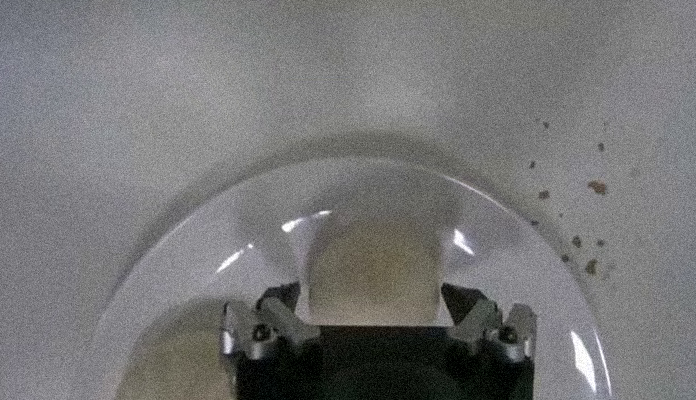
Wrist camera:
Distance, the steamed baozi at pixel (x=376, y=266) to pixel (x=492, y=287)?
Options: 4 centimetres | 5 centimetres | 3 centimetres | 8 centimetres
8 centimetres
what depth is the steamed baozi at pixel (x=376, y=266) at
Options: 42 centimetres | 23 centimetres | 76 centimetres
23 centimetres
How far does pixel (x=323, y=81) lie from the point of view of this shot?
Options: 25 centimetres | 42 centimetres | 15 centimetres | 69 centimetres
25 centimetres
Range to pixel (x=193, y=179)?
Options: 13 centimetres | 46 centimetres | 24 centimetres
24 centimetres
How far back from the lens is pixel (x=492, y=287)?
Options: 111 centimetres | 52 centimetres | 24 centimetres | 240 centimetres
24 centimetres
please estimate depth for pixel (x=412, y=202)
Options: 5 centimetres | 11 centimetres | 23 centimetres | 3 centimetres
23 centimetres
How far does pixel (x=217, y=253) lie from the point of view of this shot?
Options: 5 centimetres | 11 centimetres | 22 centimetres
22 centimetres
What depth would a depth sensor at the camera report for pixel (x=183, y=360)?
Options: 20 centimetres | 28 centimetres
20 centimetres
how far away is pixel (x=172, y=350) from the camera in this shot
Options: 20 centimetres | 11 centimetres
20 centimetres
